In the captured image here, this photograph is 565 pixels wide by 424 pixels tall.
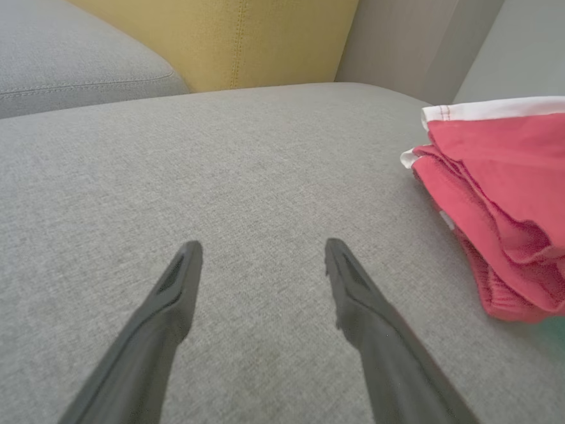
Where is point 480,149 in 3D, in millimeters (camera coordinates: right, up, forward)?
(129, 41, 212)

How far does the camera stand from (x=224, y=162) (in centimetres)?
22.5

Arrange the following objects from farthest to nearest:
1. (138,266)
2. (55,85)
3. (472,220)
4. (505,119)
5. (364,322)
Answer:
(55,85) → (505,119) → (472,220) → (138,266) → (364,322)

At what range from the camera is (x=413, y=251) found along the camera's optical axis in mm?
198

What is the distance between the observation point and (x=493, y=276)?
0.17m

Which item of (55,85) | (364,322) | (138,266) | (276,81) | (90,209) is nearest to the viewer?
(364,322)

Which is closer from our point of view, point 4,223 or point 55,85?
point 4,223

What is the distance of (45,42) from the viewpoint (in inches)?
17.16

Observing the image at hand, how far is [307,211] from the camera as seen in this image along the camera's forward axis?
201 mm

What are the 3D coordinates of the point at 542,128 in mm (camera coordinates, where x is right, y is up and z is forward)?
(173, 56, 215)

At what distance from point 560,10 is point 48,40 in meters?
0.89

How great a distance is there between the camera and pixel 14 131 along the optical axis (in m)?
0.21

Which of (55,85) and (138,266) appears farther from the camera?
(55,85)

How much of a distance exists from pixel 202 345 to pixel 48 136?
0.20 m

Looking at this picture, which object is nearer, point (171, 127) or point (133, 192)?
point (133, 192)

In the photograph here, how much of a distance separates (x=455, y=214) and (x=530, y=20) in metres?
0.69

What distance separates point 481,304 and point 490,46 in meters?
0.71

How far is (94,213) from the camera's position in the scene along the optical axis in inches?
6.22

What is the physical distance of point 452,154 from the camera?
0.21m

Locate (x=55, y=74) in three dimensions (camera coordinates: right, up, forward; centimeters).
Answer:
(-30.6, 18.7, 40.0)

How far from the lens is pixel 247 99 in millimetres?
349

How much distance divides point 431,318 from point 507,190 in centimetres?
8.6

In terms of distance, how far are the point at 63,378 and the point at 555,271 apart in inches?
8.81
